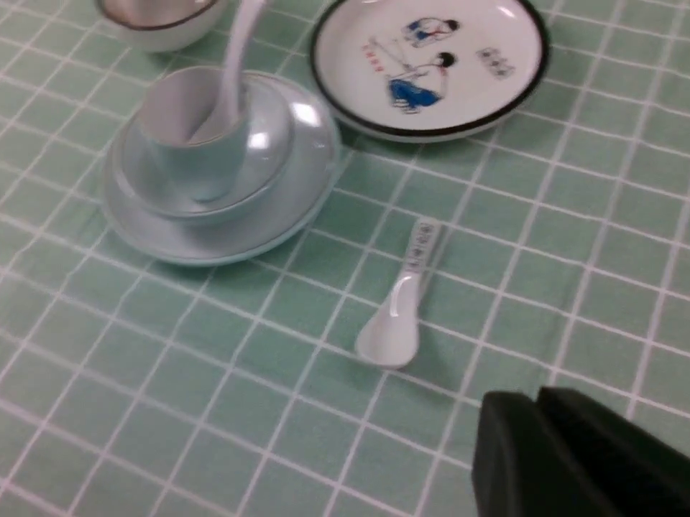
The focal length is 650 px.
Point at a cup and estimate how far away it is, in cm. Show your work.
Location: (203, 164)
Opposite edges: (177, 70), (226, 194)
Size in pixels = sqrt((226 - 177)^2 + (194 - 70)^2) = 133 px
Actual size ≈ 9.0 cm
Distance = focal length * actual size / size in pixels = 650 * 9.0 / 133 = 44.0 cm
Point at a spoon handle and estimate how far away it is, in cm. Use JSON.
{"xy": [426, 230], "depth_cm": 45.9}
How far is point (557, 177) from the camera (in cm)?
47.9
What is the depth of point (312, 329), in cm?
43.8
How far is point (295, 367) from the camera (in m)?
0.43
